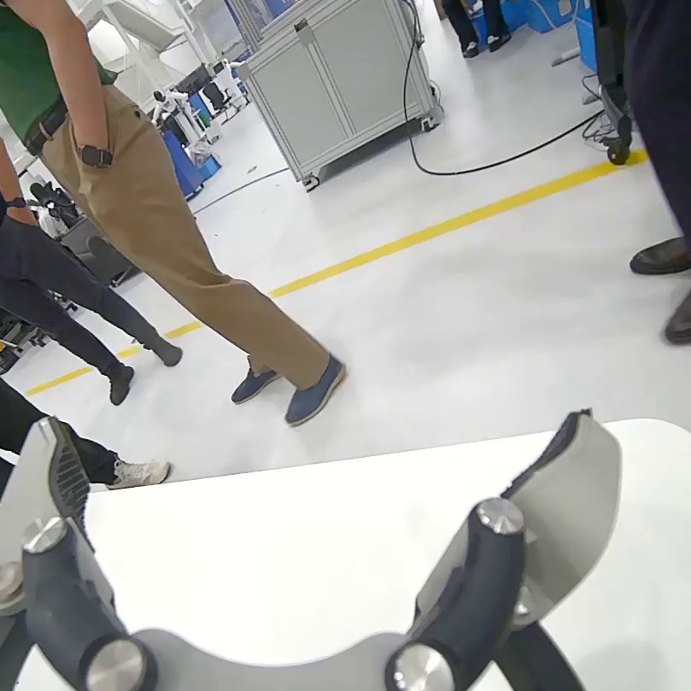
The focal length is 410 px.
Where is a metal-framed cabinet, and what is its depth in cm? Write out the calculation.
Pixel: (334, 69)
Edges: (259, 111), (417, 31)
Size in the image = √((417 - 259)² + (111 - 31)²) = 177 px
True size ≈ 94.9 cm
Distance = focal length · true size / size in the image = 410 · 94.9 / 177 = 219.8 cm
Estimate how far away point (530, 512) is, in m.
0.077
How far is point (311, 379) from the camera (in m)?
1.296
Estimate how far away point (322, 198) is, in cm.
248.7
